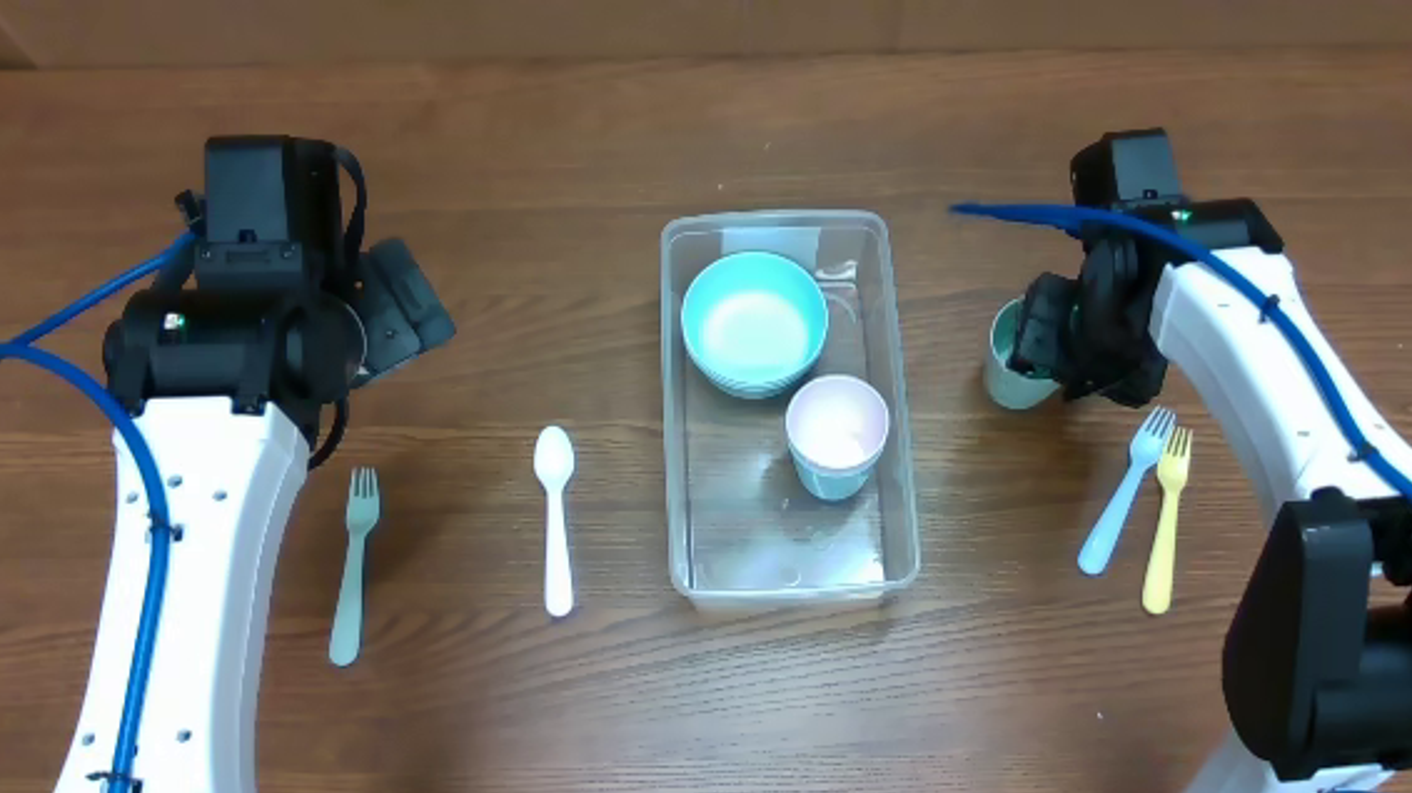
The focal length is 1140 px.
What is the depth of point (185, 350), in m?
0.47
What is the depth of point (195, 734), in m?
0.41
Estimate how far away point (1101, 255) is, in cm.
64.4
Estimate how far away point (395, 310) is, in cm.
65.7
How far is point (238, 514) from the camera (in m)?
0.44
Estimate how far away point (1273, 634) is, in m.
0.48
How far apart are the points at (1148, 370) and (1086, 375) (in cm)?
4.4
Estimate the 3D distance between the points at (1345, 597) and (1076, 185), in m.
0.35
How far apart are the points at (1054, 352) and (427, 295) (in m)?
0.42
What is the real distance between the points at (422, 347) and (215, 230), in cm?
15.6
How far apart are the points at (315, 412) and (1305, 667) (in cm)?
43.9
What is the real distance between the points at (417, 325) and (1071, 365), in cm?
43.9
